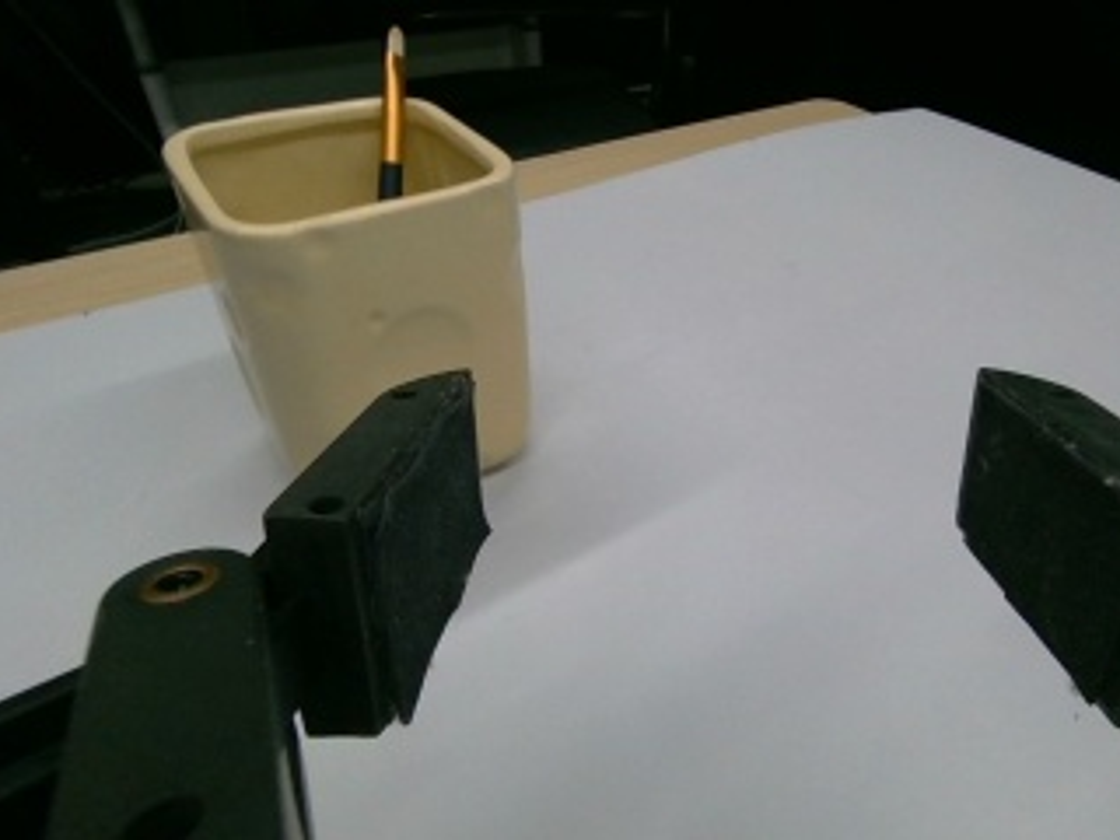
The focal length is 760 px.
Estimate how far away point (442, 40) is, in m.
1.622
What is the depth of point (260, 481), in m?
0.265
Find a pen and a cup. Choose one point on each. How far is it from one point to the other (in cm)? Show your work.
Pen: at (393, 85), depth ≈ 24.6 cm
Cup: at (369, 288), depth ≈ 19.9 cm
Difference in the image plane ≈ 7.5 cm
Depth difference = 24.6 - 19.9 = 4.7 cm
Straight-line distance = sqrt(difference in the image plane^2 + depth difference^2) = sqrt(7.5^2 + 4.7^2) = 8.9 cm
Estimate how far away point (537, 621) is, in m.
0.229
